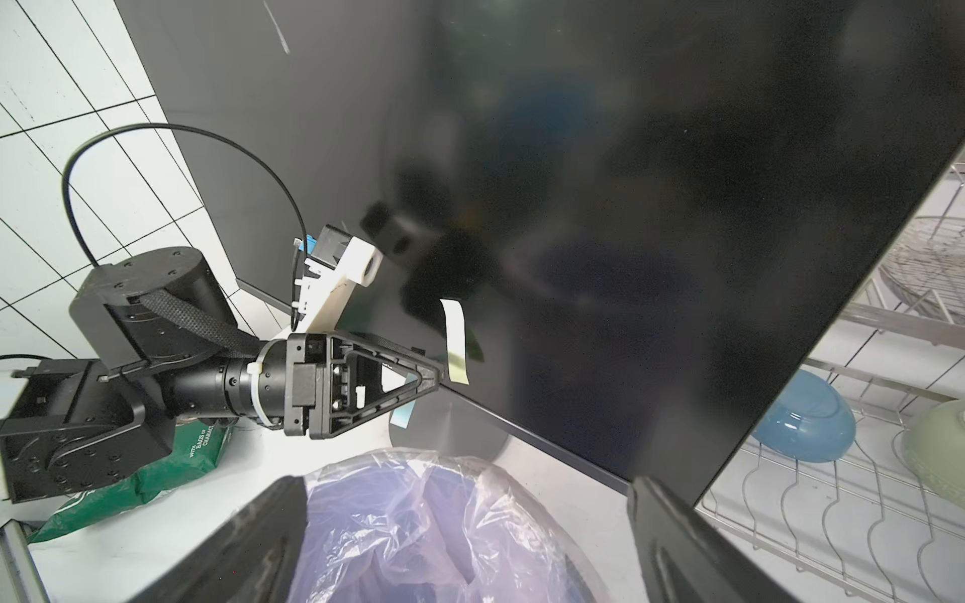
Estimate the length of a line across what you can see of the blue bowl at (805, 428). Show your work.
True size ~ 9.3 cm
Edge pixels: (788, 456), (836, 391)
Size in pixels = sqrt((836 - 788)**2 + (456 - 391)**2) = 81 px
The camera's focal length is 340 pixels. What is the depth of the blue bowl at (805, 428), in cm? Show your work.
Depth = focal length * true size / size in pixels = 340 * 9.3 / 81 = 39.0 cm
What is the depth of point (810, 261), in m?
0.146
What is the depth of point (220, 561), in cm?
6.5
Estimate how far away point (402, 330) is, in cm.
33.3
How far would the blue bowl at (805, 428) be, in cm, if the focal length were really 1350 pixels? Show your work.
Depth = focal length * true size / size in pixels = 1350 * 9.3 / 81 = 155.0 cm
